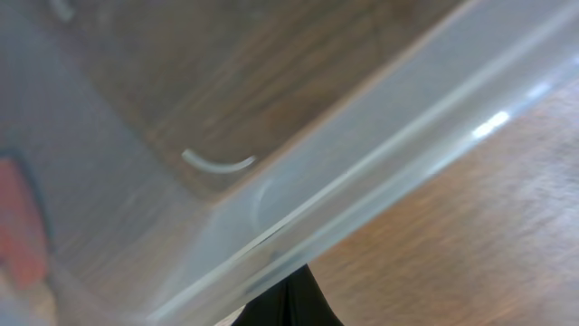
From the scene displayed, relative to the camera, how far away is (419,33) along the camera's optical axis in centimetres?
14.5

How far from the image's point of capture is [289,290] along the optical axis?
0.069 meters

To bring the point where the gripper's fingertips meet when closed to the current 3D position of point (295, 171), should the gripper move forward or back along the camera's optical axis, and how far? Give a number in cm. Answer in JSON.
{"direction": "forward", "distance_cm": 6.7}

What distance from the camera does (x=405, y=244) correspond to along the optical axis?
0.539ft

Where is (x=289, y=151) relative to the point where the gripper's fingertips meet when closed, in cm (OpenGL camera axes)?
(0.0, 4.0, -6.5)

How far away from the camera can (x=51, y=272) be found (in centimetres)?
18.4

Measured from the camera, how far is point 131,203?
172 millimetres

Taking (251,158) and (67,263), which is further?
(67,263)

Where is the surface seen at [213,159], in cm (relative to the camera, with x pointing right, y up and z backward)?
(-4.3, 0.2, -16.4)

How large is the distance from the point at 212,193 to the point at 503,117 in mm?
160

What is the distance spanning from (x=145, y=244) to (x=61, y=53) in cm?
11.7

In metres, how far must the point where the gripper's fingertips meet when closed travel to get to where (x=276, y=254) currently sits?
0.078

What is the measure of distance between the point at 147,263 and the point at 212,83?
11.5 cm

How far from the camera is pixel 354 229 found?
0.165 m

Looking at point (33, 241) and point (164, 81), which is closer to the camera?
point (164, 81)

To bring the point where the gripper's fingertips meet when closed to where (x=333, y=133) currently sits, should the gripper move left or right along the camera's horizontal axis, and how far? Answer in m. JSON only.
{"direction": "right", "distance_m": 0.024}

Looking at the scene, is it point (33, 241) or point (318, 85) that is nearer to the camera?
point (318, 85)

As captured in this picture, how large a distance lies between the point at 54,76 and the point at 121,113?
1.68 inches

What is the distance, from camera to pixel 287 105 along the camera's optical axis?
0.156m

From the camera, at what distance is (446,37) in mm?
145

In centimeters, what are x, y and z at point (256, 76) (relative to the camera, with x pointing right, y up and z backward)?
(-1.8, 4.6, -15.4)

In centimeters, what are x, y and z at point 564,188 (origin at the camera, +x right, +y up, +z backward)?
(14.4, -1.3, -15.3)

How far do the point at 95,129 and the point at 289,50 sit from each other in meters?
0.118

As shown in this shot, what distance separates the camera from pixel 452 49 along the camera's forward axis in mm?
145

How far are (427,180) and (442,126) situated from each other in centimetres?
3.0
